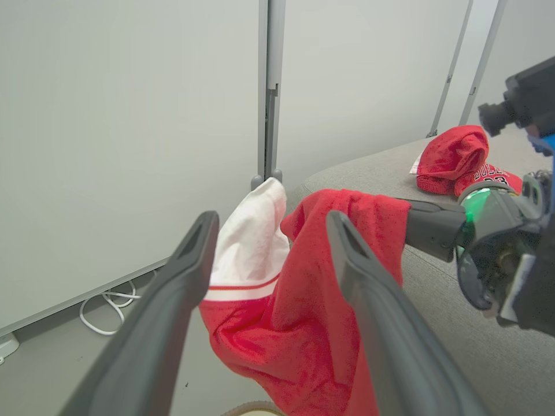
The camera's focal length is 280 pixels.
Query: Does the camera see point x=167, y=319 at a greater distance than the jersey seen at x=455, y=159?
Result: No.
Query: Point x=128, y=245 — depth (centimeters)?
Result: 69.1 centimeters.
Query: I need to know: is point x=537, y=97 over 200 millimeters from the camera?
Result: No.
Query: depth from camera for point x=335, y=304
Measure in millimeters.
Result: 174 millimeters.
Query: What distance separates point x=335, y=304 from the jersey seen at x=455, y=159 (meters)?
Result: 0.432 meters.
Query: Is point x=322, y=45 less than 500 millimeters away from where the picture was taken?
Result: No.
